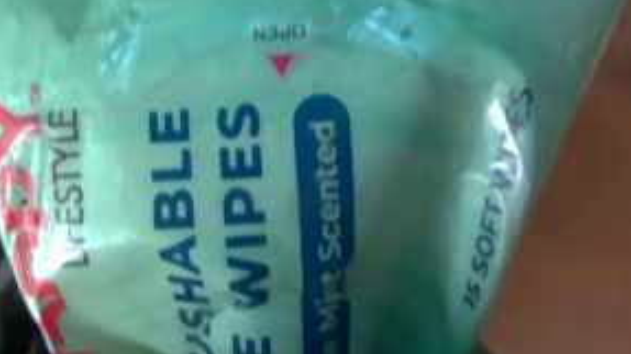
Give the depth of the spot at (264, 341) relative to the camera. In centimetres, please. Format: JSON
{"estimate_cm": 7.0}
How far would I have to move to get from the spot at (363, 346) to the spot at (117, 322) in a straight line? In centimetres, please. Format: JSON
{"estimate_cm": 2.4}
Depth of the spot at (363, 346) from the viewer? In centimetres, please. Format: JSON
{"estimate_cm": 7.2}
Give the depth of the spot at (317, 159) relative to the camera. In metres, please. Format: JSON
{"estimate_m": 0.068}
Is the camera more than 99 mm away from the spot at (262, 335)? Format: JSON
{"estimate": false}
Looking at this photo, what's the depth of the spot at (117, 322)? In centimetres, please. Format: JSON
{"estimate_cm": 7.1}
